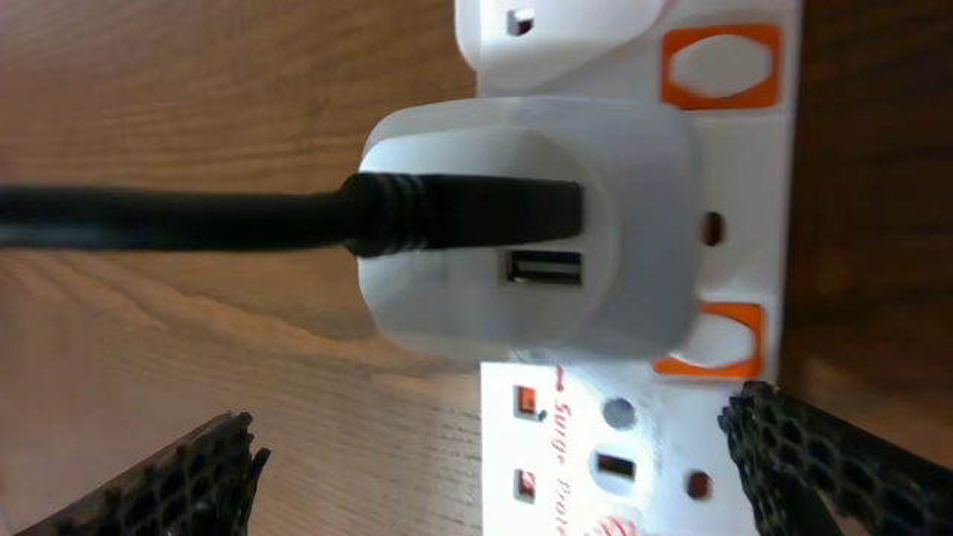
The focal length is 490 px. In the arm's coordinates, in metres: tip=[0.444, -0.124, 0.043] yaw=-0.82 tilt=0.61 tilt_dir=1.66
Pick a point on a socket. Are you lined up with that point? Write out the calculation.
Socket: pixel (626, 445)
Going straight down, the gripper lands at: (525, 400)
Error right in the image ≈ 0.025 m
Error up in the image ≈ -0.006 m
Image right, in the arm's axes = (cos(yaw), sin(yaw)) = (cos(-0.82), sin(-0.82)) = (0.682, -0.731)
Image up, in the arm's axes = (-sin(yaw), cos(yaw)) = (0.731, 0.682)
Move = error right × image right + error up × image up = 0.025 × (0.682, -0.731) + (-0.006) × (0.731, 0.682) = (0.013, -0.022) m
New position = tip + move = (0.444, -0.124) + (0.013, -0.022) = (0.457, -0.146) m
Distance to move = √(0.013² + (-0.022)²) = 0.026 m
Lined up (within 0.02 m)? 0.026 ≥ 0.02, so no
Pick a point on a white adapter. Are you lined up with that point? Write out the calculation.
White adapter: pixel (541, 316)
Going straight down, the gripper lands at: (525, 400)
Error right in the image ≈ 0.017 m
Error up in the image ≈ 0.027 m
Image right, in the arm's axes = (cos(yaw), sin(yaw)) = (cos(-0.82), sin(-0.82)) = (0.682, -0.731)
Image up, in the arm's axes = (-sin(yaw), cos(yaw)) = (0.731, 0.682)
Move = error right × image right + error up × image up = 0.017 × (0.682, -0.731) + 0.027 × (0.731, 0.682) = (0.031, 0.006) m
New position = tip + move = (0.444, -0.124) + (0.031, 0.006) = (0.475, -0.118) m
Distance to move = √(0.031² + 0.006²) = 0.032 m
Lined up (within 0.02 m)? 0.032 ≥ 0.02, so no
